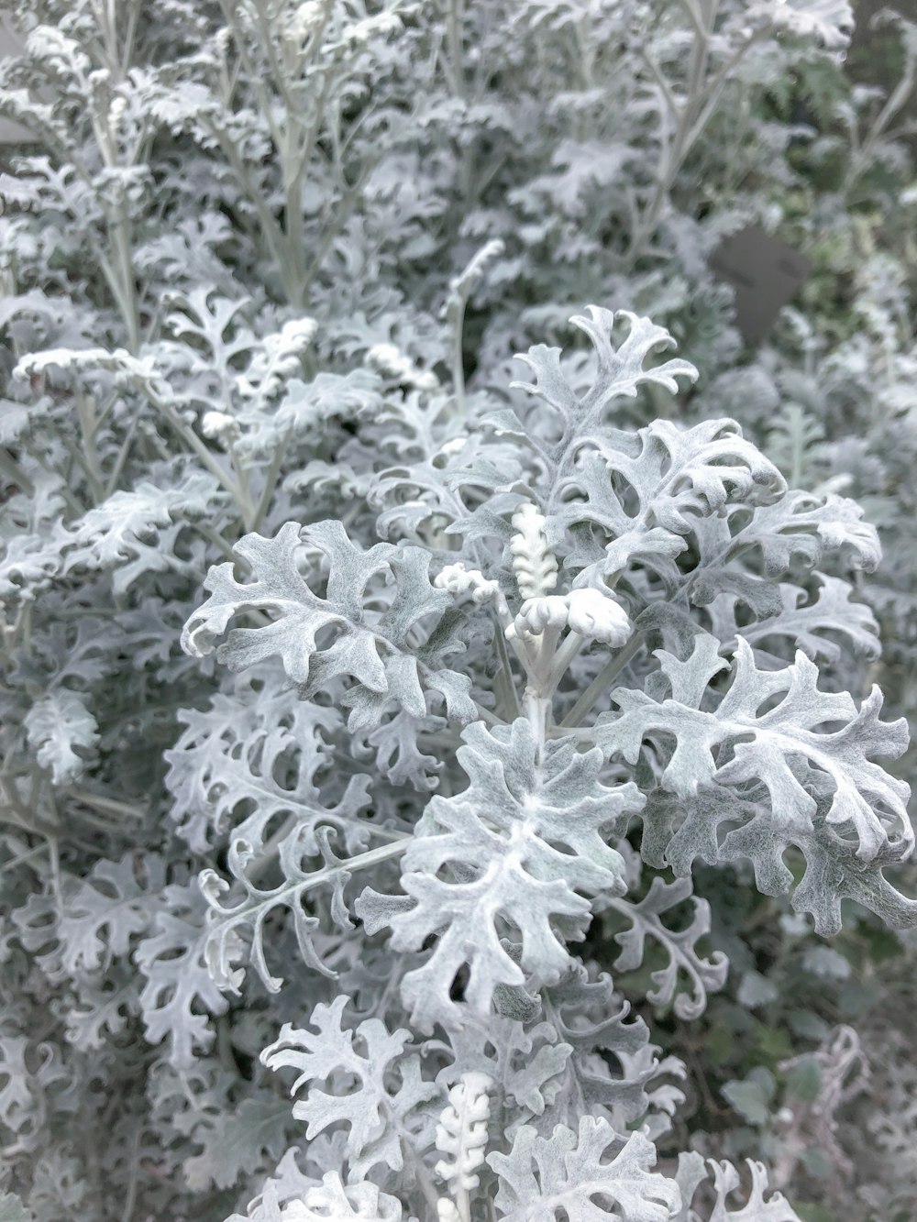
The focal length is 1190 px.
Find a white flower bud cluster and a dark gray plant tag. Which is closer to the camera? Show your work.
White flower bud cluster: at (574, 617), depth: about 32.4 cm
Dark gray plant tag: at (759, 276), depth: about 72.7 cm
Depths: 32.4 < 72.7
Answer: white flower bud cluster
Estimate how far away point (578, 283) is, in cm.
63.6
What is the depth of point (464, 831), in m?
0.311
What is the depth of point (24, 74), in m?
0.509
